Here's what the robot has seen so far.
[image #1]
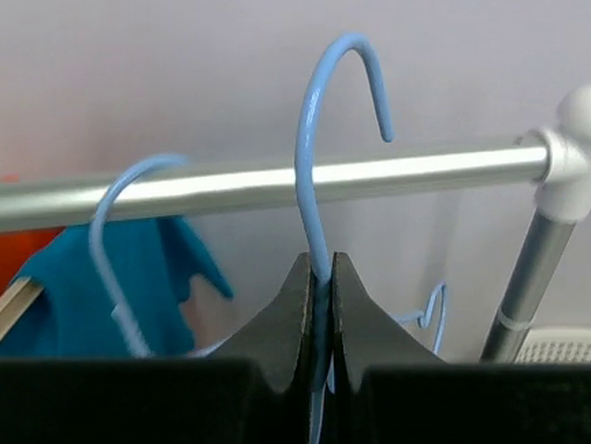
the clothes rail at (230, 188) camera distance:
20.7cm
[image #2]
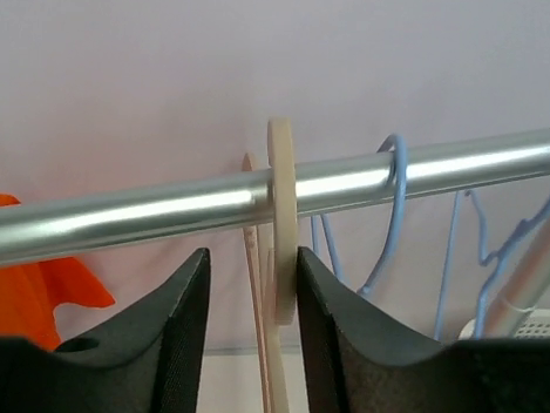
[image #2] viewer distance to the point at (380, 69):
38.8cm
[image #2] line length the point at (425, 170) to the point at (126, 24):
27.0cm
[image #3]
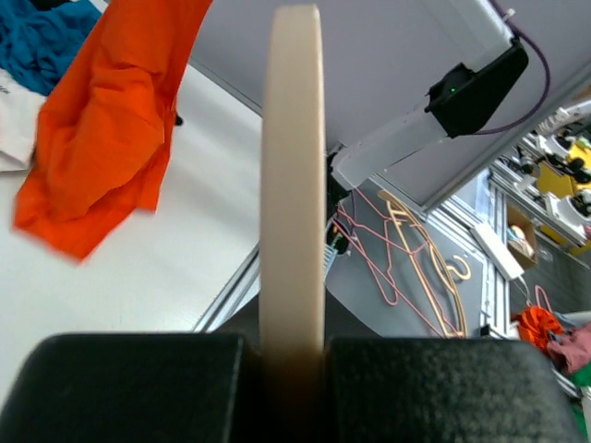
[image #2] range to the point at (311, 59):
37.5cm
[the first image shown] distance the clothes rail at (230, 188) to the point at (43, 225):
7.1cm
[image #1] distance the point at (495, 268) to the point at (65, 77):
45.9cm
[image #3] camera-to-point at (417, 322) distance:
73.3cm
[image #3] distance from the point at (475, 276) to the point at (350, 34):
65.2cm
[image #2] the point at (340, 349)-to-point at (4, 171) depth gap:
34.6cm
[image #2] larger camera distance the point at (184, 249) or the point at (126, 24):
the point at (184, 249)
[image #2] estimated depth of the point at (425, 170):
17.6cm
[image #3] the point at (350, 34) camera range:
78.3cm
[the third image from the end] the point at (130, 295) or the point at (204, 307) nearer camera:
the point at (130, 295)
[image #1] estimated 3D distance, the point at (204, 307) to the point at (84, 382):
62.0cm
